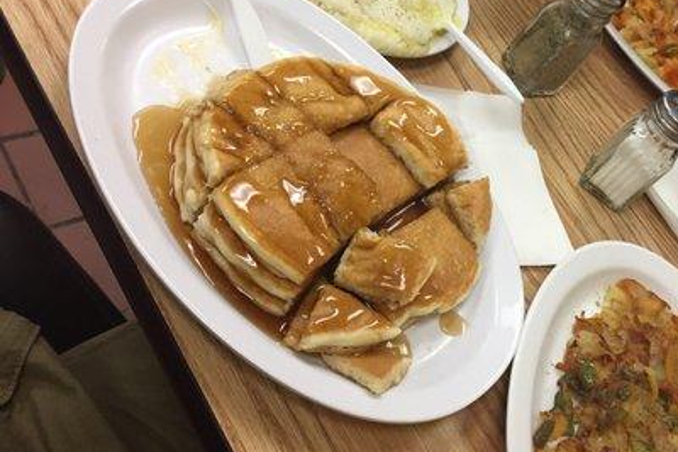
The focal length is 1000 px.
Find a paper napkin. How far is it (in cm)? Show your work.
Position in the image: (507, 171)
Opposite edges: (463, 92), (556, 263)
Size in pixels = sqrt((556 - 463)**2 + (263 - 92)**2) = 195 px
Real size ~ 12.2 cm
Distance from the camera = focal length * real size / size in pixels = 1000 * 12.2 / 195 = 62.6 cm
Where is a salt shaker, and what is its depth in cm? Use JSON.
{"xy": [563, 33], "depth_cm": 66.0}
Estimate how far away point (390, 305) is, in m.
0.502
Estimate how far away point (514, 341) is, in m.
0.539
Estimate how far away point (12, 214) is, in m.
0.596
